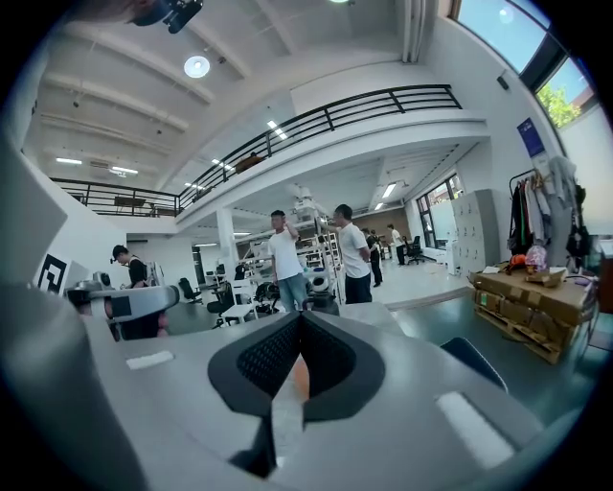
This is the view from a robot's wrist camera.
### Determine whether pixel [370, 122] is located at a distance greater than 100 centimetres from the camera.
Yes.

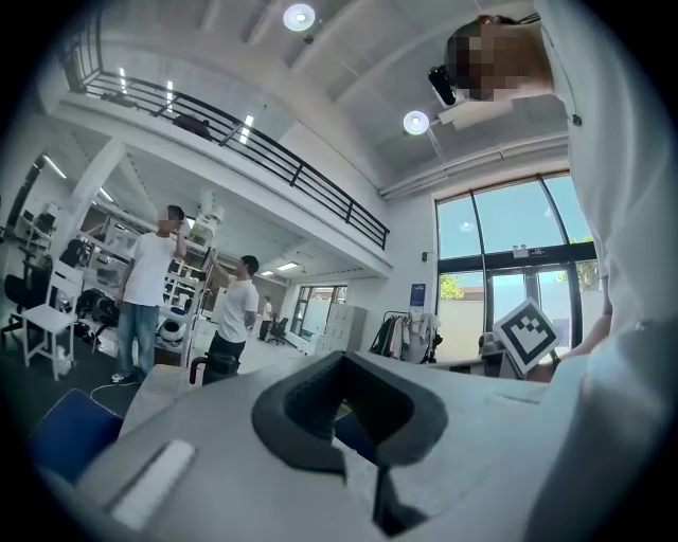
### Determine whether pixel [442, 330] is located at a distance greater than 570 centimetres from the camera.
No.

